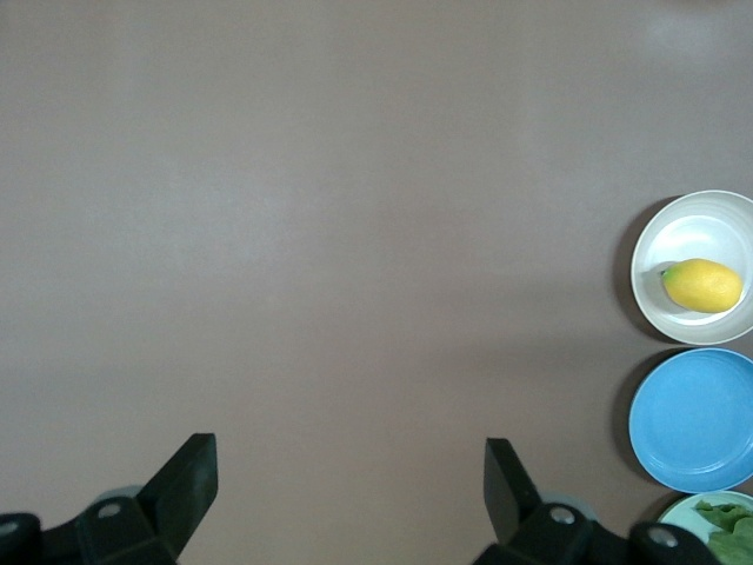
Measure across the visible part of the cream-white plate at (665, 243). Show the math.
Real size ≈ 19.1 cm
Opposite edges: (691, 193), (691, 344)
Size in pixels = 344 - 193 = 151 px
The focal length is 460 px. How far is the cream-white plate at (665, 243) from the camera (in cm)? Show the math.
Depth = focal length * real size / size in pixels = 460 * 19.1 / 151 = 58.2 cm
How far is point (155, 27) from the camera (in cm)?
57.6
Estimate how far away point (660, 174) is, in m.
0.58
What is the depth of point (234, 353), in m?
0.60
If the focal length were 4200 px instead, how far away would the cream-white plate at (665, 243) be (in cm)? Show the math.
Depth = focal length * real size / size in pixels = 4200 * 19.1 / 151 = 531.3 cm
